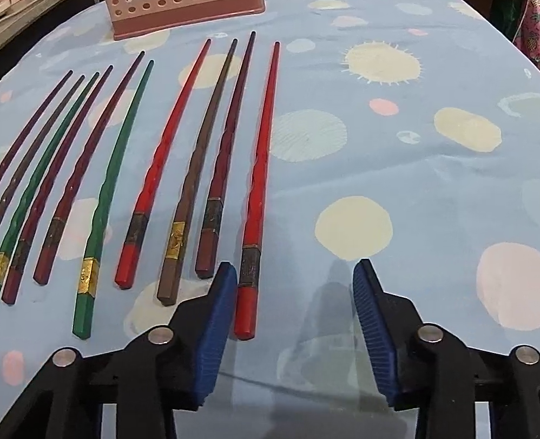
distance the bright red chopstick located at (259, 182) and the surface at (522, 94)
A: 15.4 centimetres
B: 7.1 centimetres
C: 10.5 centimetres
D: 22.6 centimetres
D
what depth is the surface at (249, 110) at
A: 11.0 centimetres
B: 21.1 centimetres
B
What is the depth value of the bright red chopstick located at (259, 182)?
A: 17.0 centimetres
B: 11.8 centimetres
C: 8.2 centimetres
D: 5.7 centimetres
A
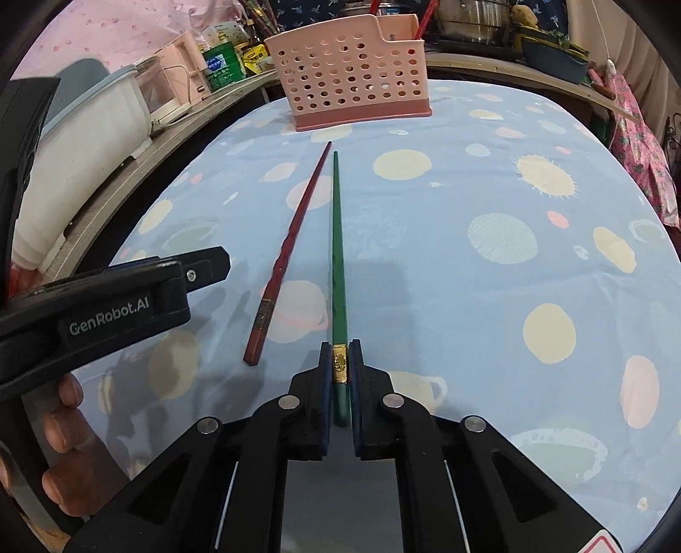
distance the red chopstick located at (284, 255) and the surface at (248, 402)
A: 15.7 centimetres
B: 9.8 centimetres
B
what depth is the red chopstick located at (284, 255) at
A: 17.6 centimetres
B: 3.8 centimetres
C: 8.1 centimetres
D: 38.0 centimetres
A
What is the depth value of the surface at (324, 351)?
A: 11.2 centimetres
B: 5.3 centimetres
A
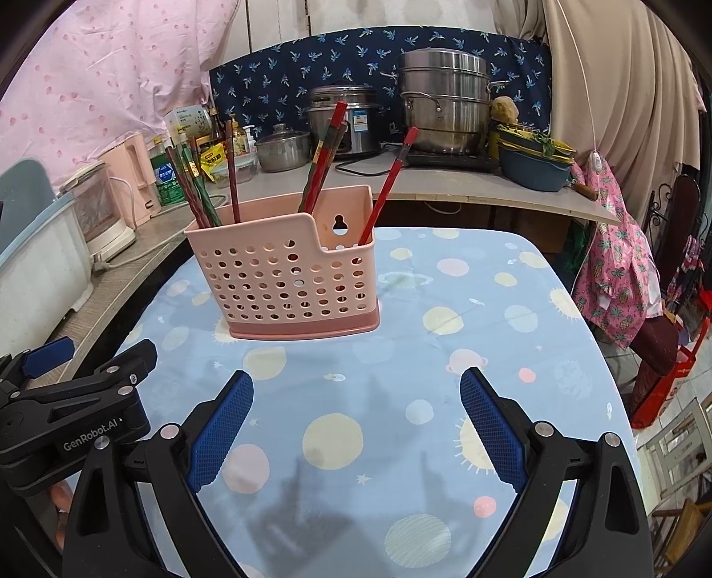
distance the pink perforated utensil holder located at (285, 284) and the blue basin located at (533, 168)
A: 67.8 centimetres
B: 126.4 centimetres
A
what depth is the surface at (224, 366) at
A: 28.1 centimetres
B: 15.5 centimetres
A
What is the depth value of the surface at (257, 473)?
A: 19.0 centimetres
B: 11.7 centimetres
A
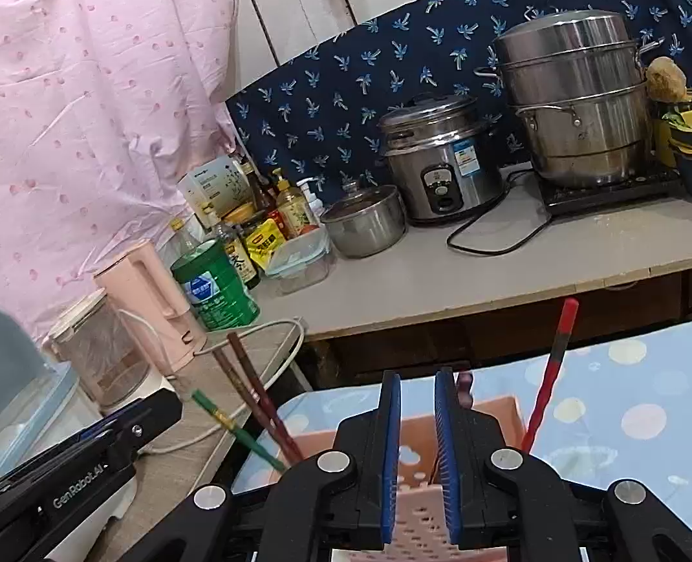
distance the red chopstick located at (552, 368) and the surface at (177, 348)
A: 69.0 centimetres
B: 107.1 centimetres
A
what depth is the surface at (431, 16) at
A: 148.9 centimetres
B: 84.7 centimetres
B
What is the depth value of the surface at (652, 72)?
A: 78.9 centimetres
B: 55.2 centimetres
B
